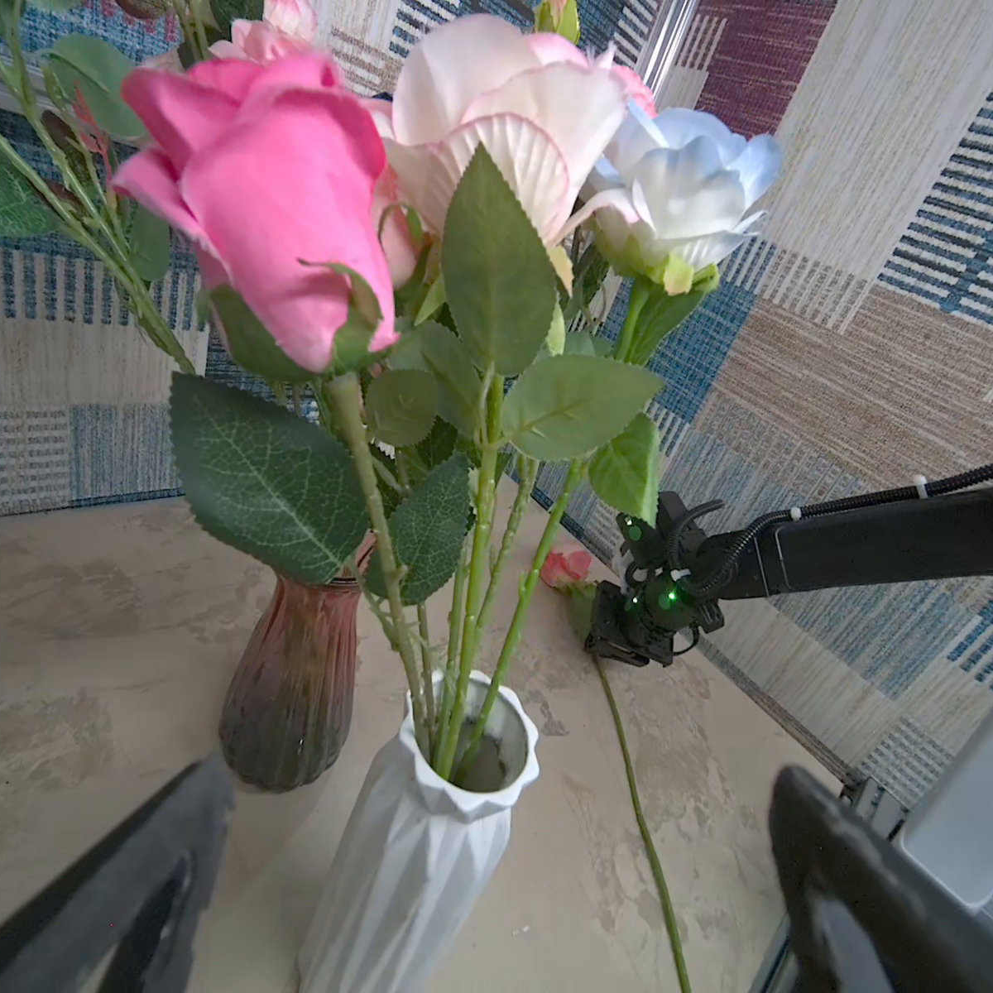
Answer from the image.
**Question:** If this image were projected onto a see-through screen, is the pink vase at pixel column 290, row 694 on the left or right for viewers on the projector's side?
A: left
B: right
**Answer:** A

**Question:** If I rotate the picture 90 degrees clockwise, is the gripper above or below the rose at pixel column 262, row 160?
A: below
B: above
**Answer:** A

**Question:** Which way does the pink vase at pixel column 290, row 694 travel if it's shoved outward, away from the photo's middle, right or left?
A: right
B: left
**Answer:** B

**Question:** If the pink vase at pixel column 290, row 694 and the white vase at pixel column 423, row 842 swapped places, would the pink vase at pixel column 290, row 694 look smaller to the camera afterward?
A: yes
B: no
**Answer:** B

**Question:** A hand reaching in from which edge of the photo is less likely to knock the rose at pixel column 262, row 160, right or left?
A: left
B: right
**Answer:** B

